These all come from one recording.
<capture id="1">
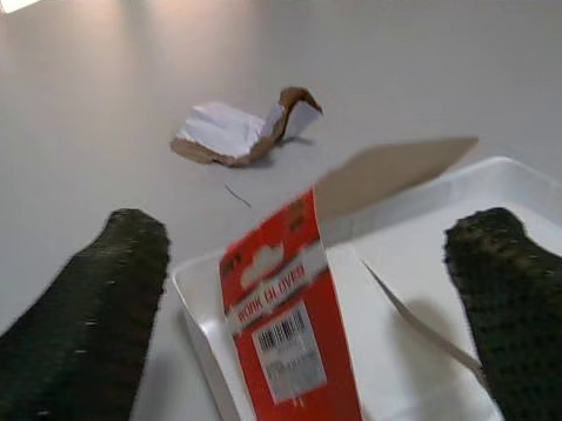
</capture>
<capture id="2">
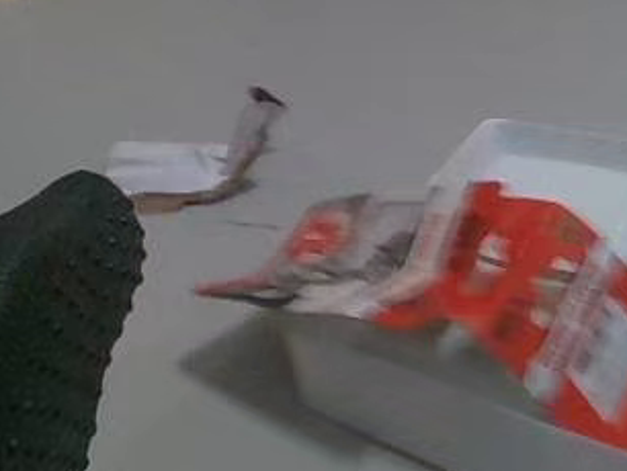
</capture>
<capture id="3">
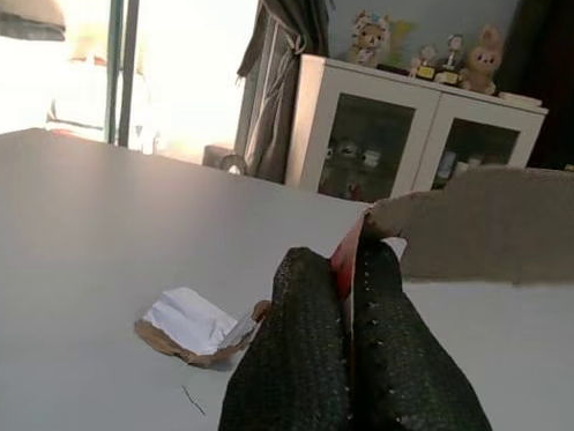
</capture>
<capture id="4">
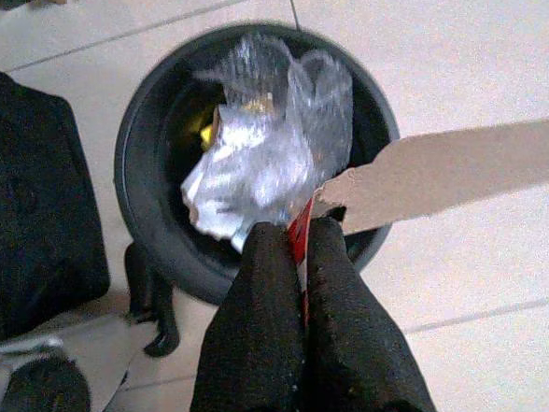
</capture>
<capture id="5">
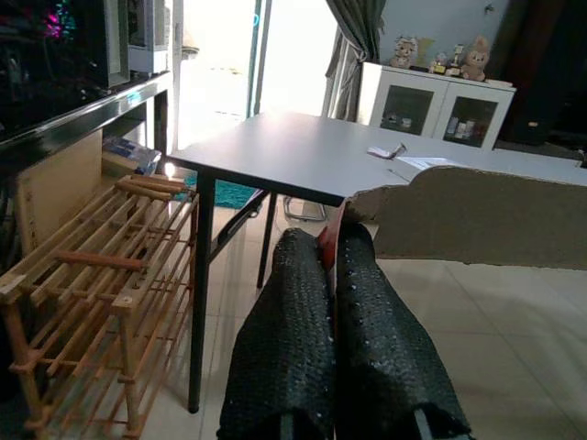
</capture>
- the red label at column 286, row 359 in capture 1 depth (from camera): 13.2 cm.
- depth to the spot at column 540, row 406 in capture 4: 59.2 cm.
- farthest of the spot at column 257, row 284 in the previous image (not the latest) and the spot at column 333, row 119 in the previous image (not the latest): The spot at column 333, row 119 in the previous image (not the latest).
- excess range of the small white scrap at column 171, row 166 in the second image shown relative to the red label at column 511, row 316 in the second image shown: 16.5 cm.
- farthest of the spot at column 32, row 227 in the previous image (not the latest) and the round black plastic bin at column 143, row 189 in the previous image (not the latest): The spot at column 32, row 227 in the previous image (not the latest).
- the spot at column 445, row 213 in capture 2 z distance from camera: 25.5 cm.
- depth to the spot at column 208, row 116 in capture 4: 48.4 cm.
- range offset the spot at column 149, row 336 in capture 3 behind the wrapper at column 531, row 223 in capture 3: 18.0 cm.
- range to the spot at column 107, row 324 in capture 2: 9.4 cm.
